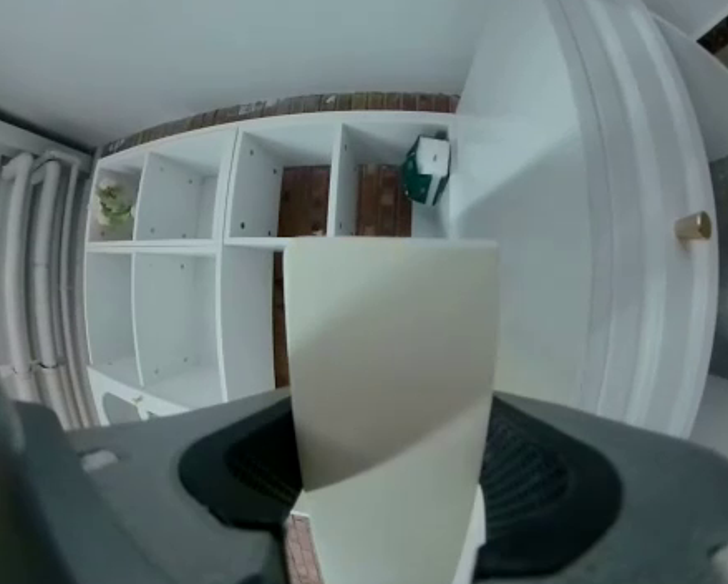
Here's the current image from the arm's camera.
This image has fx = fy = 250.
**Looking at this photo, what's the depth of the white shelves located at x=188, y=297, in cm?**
82 cm

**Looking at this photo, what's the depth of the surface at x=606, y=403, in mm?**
104 mm

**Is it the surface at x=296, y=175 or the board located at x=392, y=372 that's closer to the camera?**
the board located at x=392, y=372

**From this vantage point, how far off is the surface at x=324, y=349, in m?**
0.07 m

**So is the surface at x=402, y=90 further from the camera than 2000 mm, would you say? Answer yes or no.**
no

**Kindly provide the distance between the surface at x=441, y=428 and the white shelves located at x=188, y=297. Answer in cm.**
99 cm

